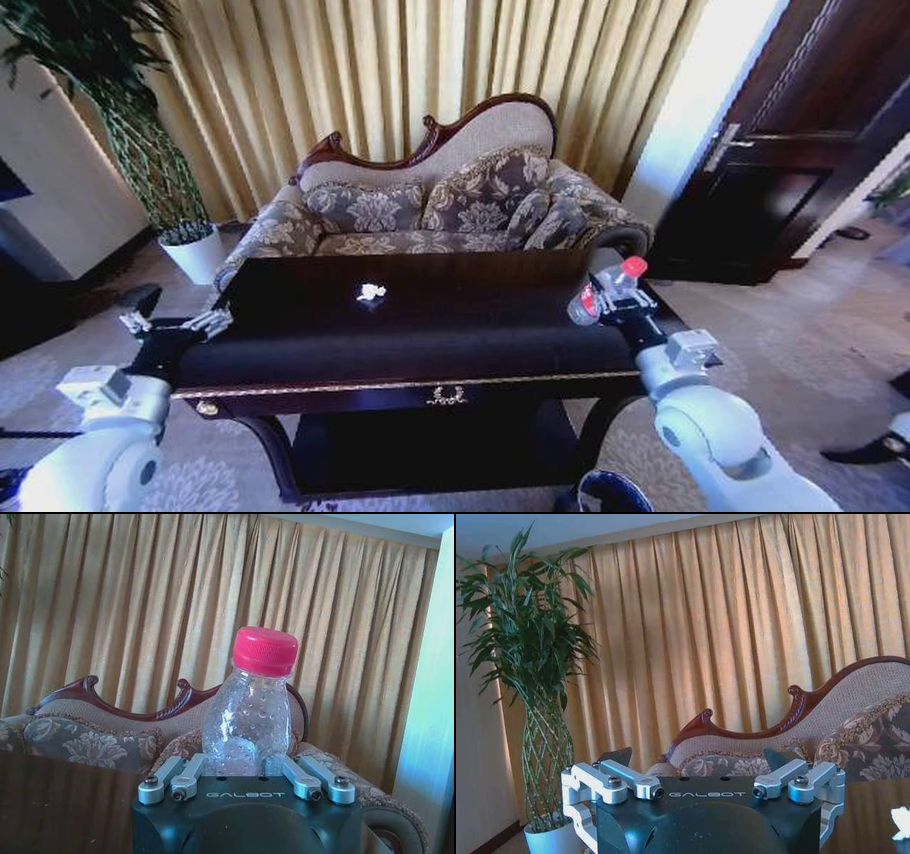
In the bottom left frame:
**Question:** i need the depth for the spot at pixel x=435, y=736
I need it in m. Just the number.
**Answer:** 1.68

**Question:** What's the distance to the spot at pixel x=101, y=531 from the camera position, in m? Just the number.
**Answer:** 2.22

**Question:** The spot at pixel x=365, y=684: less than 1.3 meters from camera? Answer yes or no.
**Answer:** No.

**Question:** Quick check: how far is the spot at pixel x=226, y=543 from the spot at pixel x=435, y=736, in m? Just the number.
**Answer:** 1.98

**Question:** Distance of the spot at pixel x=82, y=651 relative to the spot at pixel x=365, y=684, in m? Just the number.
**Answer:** 2.32

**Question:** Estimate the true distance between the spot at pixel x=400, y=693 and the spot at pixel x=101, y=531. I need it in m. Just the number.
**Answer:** 2.73

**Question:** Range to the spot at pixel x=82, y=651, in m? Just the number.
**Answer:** 2.25

